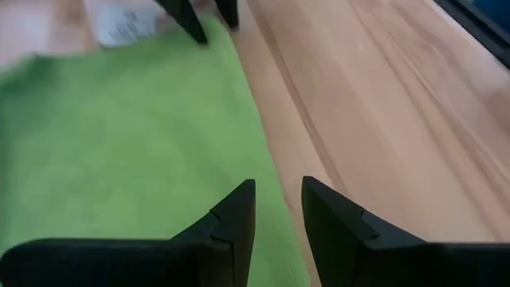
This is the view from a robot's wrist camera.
Is the tool tip left of the green towel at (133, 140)? (yes/no)
no

How far is the green towel in front of your fingers, counting only the direction they point?
~3.4 in

